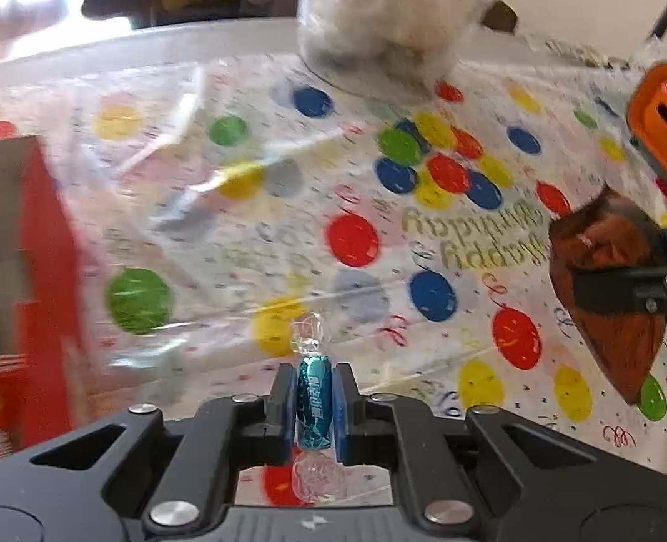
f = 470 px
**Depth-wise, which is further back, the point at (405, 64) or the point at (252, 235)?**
The point at (405, 64)

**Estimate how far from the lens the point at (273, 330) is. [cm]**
Approx. 30.4 centimetres

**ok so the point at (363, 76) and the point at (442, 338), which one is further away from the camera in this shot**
The point at (363, 76)

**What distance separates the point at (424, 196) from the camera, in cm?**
Approx. 40.9 centimetres

